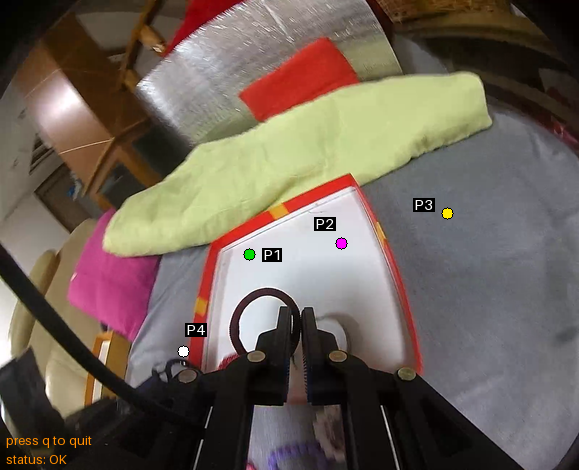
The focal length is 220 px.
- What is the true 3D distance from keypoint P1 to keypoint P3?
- 288 millimetres
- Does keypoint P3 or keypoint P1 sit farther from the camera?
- keypoint P1
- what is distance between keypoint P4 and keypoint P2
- 289 millimetres
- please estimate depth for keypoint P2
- 262 millimetres
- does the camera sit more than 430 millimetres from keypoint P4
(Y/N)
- N
